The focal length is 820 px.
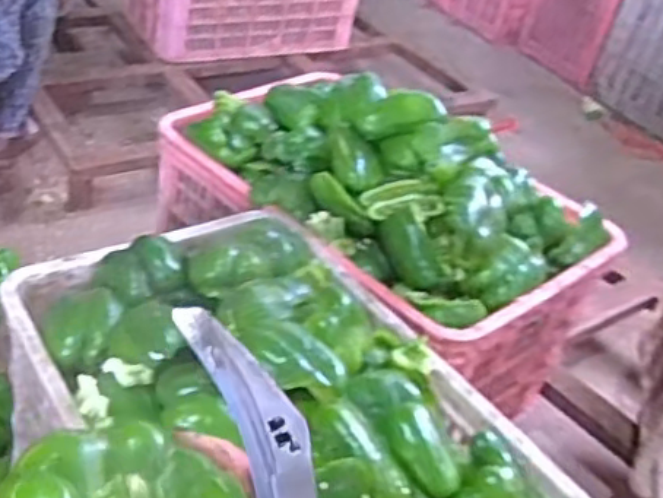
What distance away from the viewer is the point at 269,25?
172.8 centimetres

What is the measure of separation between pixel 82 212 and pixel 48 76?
0.574 metres

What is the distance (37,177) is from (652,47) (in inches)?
47.67

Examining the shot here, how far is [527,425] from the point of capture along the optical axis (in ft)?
3.920

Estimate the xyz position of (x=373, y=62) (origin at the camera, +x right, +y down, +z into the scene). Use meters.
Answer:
(0.077, -0.411, 1.869)

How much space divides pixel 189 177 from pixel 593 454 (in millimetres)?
627

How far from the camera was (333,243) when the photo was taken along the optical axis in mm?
930

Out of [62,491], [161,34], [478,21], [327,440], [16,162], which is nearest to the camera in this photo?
[62,491]

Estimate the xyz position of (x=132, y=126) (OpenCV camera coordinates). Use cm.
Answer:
(-44.2, -27.2, 176.5)

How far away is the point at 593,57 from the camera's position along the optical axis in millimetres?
1863

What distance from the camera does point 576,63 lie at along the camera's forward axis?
1900mm

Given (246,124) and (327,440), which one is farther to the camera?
(246,124)

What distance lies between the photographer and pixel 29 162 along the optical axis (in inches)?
60.08

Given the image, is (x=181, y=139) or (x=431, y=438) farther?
(x=181, y=139)

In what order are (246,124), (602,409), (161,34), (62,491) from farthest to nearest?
1. (161,34)
2. (602,409)
3. (246,124)
4. (62,491)

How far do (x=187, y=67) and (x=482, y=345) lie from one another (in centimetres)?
109.1

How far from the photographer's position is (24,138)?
1524mm

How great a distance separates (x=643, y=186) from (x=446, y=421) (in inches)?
39.08

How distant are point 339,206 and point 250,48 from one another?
3.010 feet

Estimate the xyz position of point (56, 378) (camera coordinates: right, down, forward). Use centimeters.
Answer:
(-23.4, 11.1, 66.9)

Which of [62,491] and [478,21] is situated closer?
[62,491]

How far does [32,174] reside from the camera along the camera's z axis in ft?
4.996

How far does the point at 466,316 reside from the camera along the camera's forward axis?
0.888 metres
